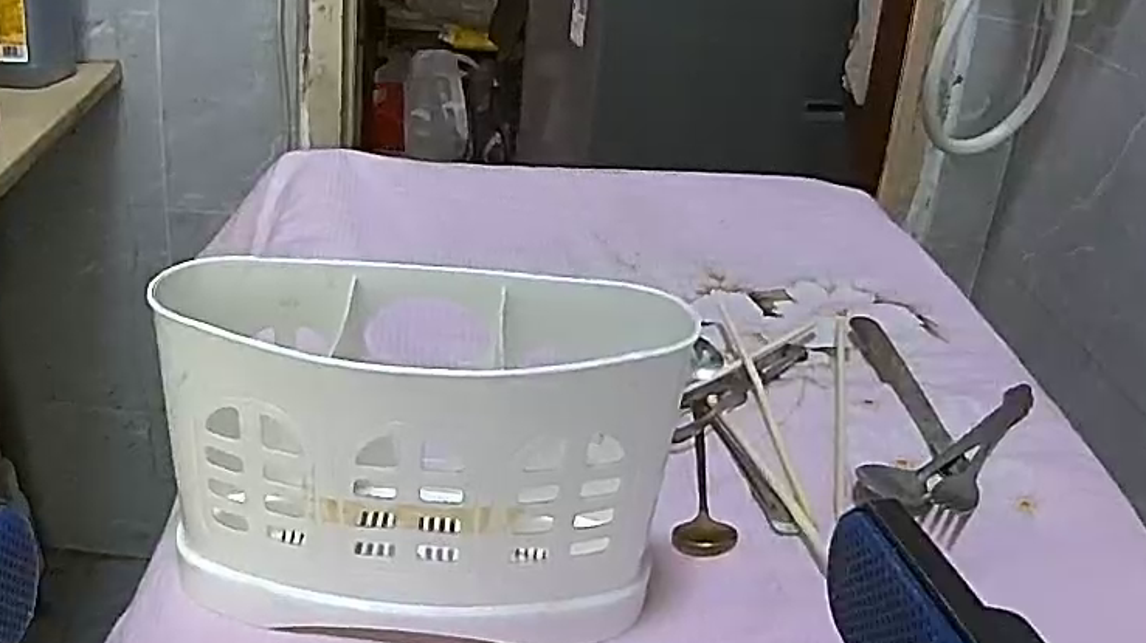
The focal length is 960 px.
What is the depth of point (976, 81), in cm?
99.9
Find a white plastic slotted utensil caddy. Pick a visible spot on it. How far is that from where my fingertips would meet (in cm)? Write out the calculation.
Where the fingertips would meet: at (431, 483), depth ≈ 13.1 cm
White plastic slotted utensil caddy: at (419, 440), depth ≈ 30.2 cm
Forward = object depth - fingertip depth = 30.2 - 13.1 = 17.1 cm
Right of the fingertips ≈ -0.4 cm
Down from the fingertips ≈ 3.1 cm
Straight-line distance = sqrt(forward^2 + right^2 + down^2) = sqrt(17.1^2 + (-0.4)^2 + 3.1^2) = 17.4 cm
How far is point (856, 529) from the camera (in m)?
0.099
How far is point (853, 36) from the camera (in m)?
1.384
